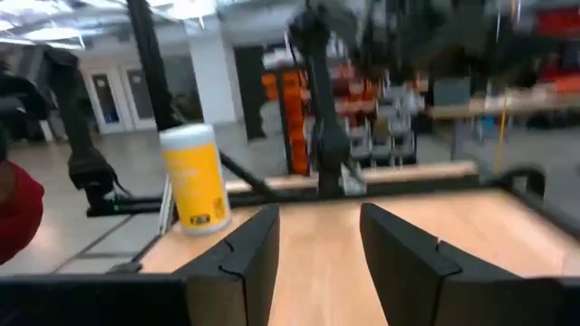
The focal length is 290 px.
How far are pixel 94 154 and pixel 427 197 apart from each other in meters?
0.79

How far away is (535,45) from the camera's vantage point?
0.23 metres

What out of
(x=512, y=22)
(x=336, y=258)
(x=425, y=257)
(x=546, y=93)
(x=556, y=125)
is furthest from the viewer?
(x=556, y=125)

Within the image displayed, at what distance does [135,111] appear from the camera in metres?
5.12

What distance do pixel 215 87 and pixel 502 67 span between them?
5.40 m

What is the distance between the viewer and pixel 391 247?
0.261ft

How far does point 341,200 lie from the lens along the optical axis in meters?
0.68

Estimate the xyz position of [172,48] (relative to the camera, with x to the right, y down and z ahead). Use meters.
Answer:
(-2.082, -2.038, 5.111)

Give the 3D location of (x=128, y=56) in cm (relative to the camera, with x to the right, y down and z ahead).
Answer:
(-272.5, -180.2, 484.8)

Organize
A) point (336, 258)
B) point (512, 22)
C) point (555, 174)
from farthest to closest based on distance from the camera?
point (555, 174), point (336, 258), point (512, 22)

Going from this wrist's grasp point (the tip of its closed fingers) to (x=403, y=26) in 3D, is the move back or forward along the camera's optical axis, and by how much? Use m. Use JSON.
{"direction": "forward", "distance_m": 0.149}

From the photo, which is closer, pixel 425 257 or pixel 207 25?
pixel 425 257

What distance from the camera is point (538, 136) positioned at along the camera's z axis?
11.624 ft

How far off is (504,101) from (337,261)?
2146mm

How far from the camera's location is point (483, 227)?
501 millimetres

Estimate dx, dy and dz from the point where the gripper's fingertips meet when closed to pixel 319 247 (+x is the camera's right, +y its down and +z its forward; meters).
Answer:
(0.039, 0.128, 0.401)

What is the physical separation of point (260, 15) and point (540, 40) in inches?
206.22

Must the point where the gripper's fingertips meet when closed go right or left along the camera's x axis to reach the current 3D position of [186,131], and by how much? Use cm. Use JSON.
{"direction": "left", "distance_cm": 21.4}

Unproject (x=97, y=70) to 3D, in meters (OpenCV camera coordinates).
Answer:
(-3.278, -1.593, 4.897)

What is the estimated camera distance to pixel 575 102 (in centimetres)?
188.0

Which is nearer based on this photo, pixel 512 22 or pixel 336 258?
pixel 512 22

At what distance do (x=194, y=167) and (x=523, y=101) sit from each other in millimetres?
2277

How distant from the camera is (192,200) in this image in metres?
0.58

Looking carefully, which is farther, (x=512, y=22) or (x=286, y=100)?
(x=286, y=100)

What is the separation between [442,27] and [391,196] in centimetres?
46.9

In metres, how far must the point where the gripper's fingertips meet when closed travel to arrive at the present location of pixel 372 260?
0.03

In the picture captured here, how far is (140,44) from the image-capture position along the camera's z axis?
614mm
